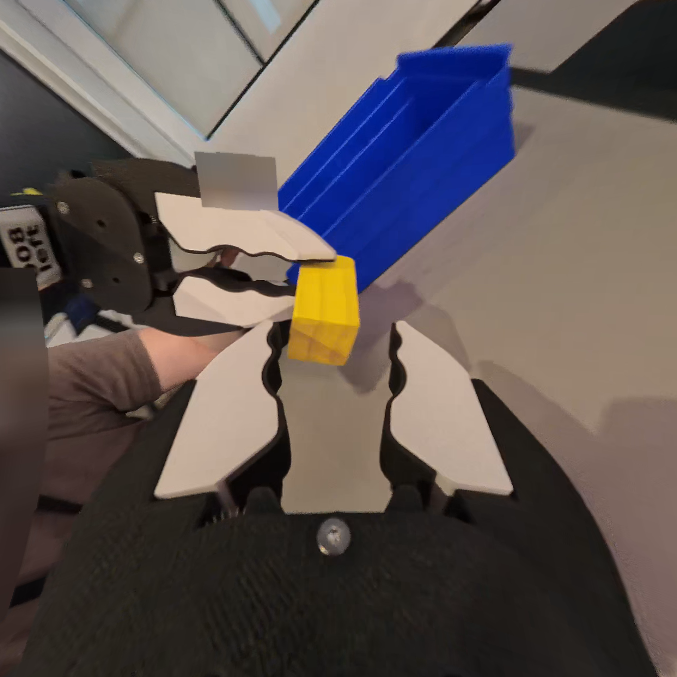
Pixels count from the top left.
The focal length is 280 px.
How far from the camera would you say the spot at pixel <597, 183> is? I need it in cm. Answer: approximately 24.7 cm
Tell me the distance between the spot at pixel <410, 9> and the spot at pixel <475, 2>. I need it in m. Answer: approximately 0.485 m
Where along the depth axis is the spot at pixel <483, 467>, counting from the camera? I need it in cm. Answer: approximately 6.6 cm
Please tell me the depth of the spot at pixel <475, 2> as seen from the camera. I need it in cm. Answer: approximately 205.3 cm
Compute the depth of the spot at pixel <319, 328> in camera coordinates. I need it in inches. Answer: approximately 5.2 in
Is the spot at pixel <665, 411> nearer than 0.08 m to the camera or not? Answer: no
